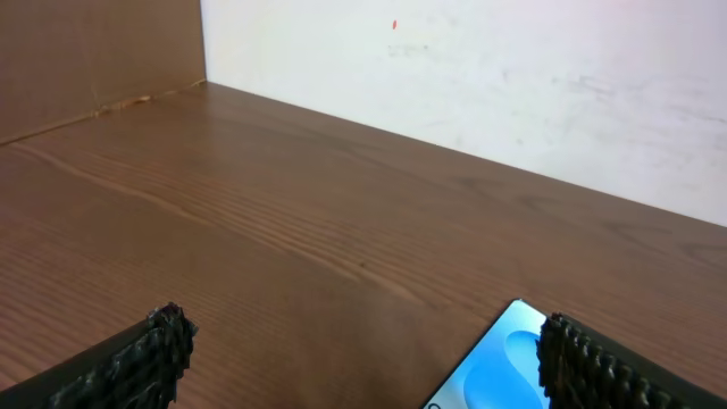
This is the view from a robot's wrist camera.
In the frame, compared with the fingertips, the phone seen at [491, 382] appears lower.
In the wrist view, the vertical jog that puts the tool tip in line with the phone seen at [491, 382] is 15.7 cm down.
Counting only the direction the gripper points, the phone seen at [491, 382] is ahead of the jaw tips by 10.9 cm.
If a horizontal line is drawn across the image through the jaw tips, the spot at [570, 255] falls above it.
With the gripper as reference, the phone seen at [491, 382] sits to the right.
